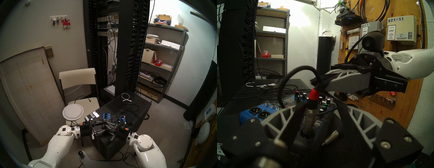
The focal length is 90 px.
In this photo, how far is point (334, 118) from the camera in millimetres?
253

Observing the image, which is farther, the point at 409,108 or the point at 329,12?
the point at 329,12

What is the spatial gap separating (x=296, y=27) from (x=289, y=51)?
1.493 feet

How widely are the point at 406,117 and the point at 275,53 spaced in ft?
6.585

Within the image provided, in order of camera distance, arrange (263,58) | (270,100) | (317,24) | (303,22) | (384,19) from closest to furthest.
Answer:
1. (270,100)
2. (384,19)
3. (263,58)
4. (303,22)
5. (317,24)

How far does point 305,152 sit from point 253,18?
851mm

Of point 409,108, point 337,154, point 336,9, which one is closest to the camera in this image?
point 337,154

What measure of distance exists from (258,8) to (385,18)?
1.629 m

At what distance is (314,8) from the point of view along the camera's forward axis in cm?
165.5

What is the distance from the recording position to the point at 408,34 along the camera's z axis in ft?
1.987

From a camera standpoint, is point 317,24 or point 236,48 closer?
point 236,48

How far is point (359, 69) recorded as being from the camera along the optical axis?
141 millimetres

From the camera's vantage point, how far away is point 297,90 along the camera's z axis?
0.435 m

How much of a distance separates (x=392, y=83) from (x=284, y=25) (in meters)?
1.878

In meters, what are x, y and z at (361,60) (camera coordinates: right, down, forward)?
(0.065, -0.042, 0.166)

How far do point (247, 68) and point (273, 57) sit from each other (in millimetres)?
911

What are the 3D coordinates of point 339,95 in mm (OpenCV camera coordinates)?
(238, 200, 1637)

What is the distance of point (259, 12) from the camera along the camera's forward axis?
1.121m

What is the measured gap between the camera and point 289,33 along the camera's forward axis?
1.571m

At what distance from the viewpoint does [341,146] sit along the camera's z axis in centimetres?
17.1

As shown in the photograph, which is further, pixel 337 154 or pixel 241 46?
pixel 241 46

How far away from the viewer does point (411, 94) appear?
0.741 metres

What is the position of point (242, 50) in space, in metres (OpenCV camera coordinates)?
(-0.423, -0.169, 0.395)
